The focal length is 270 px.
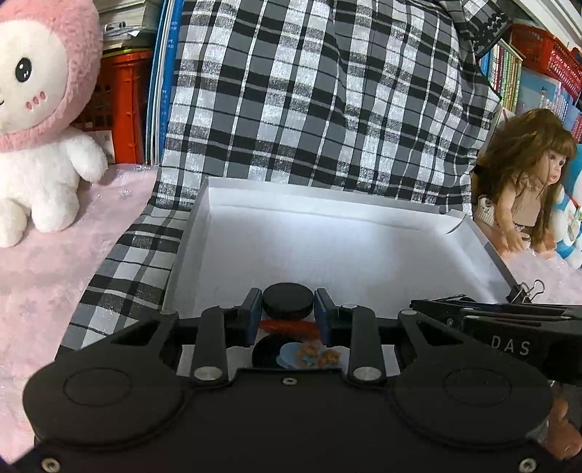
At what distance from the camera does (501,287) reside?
217 millimetres

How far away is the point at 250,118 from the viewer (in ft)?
0.769

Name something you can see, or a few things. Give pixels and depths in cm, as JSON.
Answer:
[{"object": "black round cap", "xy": [287, 301], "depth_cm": 16.5}]

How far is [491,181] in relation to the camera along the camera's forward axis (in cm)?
33.3

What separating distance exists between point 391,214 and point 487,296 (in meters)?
0.140

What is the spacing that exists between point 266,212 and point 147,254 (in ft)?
0.377

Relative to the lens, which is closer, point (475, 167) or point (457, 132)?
point (457, 132)

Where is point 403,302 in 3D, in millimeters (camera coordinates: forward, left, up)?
(202, -93, -60)

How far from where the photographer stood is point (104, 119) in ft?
0.787

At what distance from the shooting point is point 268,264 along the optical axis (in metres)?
0.209

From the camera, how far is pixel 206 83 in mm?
214

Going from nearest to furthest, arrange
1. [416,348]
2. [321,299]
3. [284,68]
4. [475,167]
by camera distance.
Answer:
[416,348] → [321,299] → [284,68] → [475,167]

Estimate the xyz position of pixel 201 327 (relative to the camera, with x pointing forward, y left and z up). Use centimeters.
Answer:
(8.1, 2.9, -3.2)

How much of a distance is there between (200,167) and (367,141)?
17.5 cm

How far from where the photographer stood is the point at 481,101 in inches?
10.34

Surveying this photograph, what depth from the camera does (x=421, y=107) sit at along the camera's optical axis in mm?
268

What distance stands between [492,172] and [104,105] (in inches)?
20.95

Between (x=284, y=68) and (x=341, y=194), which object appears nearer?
(x=284, y=68)
